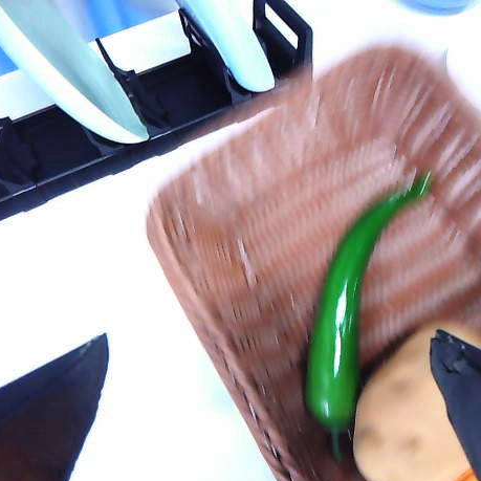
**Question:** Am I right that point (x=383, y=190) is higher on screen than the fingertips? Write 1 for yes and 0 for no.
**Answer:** 1

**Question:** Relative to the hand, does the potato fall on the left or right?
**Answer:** right

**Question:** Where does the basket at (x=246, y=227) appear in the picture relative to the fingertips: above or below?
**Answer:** above

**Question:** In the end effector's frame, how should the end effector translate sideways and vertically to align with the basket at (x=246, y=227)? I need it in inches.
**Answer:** 0.8 in left, then 1.6 in down

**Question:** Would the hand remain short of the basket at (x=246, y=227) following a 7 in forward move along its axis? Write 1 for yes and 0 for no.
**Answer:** 1

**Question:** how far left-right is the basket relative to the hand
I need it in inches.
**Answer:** 0.8 in left

